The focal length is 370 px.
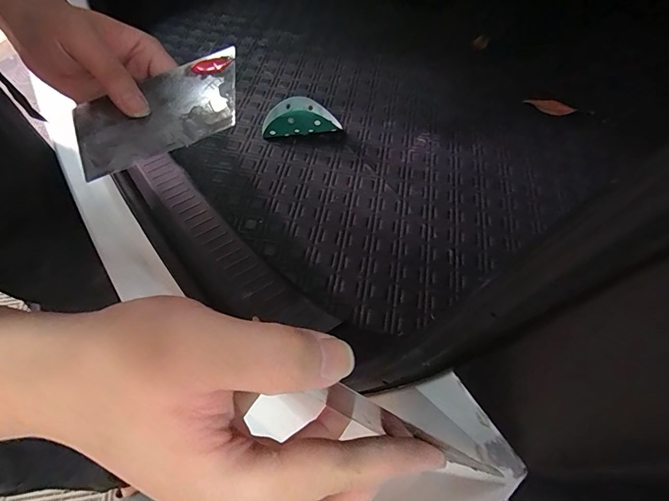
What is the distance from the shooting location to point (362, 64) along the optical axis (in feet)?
2.608

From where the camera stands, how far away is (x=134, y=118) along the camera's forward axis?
0.275 metres

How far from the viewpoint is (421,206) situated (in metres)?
0.581

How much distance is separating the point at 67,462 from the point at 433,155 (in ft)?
2.672

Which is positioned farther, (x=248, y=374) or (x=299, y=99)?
(x=299, y=99)

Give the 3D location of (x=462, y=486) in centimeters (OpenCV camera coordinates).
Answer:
(6.0, 11.0, 17.0)

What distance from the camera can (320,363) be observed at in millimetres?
130

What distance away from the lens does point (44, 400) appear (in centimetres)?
13.0

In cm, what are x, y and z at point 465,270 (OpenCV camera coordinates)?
(18.2, 2.7, 51.0)

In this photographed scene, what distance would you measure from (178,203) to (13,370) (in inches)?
11.82

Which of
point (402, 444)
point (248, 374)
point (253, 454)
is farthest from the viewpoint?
point (402, 444)

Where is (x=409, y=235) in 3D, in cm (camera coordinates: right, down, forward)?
(11.4, -2.3, 55.3)

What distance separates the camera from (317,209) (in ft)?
1.914

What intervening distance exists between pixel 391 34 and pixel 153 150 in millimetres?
823

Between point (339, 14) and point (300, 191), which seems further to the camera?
point (339, 14)

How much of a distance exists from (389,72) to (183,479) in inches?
30.99

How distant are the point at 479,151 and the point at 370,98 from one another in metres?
0.243

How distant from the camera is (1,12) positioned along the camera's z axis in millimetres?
270

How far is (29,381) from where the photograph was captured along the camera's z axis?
13.1cm

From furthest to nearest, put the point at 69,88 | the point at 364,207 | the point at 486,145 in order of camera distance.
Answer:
1. the point at 486,145
2. the point at 364,207
3. the point at 69,88

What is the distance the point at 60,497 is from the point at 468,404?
3.514ft

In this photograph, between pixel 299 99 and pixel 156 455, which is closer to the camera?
pixel 156 455

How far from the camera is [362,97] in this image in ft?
2.402
